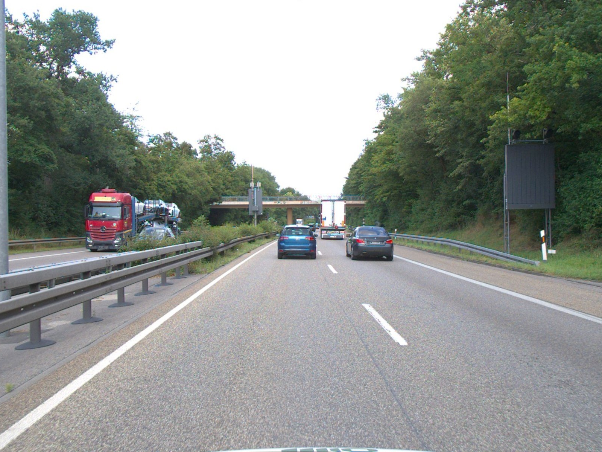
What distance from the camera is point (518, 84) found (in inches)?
1151

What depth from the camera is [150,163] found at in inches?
2843

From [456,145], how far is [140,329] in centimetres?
3918

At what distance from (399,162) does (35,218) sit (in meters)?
32.2

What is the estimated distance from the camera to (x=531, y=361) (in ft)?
23.2

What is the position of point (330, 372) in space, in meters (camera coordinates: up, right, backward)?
(-1.51, 0.32, -6.60)

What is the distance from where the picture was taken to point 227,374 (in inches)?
254

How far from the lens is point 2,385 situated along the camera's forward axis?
611 centimetres

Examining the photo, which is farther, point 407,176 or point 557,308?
point 407,176

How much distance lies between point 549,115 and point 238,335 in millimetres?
20717

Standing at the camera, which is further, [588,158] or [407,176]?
[407,176]

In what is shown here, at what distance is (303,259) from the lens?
91.0ft

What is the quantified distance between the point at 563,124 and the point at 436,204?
29.3 metres

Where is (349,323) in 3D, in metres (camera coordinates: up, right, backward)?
(-1.50, 0.78, -9.77)

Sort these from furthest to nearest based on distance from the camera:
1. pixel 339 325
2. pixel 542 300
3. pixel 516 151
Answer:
1. pixel 516 151
2. pixel 542 300
3. pixel 339 325

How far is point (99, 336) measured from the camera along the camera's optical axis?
8617 millimetres

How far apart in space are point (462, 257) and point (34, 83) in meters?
28.7

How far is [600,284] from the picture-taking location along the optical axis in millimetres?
16493

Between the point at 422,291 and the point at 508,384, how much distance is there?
8.70 meters

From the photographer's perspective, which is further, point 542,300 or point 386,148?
point 386,148

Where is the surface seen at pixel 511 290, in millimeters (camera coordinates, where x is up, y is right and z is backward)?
(-1539, 5260, -15234)

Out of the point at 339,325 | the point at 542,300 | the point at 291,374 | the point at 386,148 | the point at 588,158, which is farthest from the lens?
the point at 386,148

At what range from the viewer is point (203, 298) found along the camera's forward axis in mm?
12935
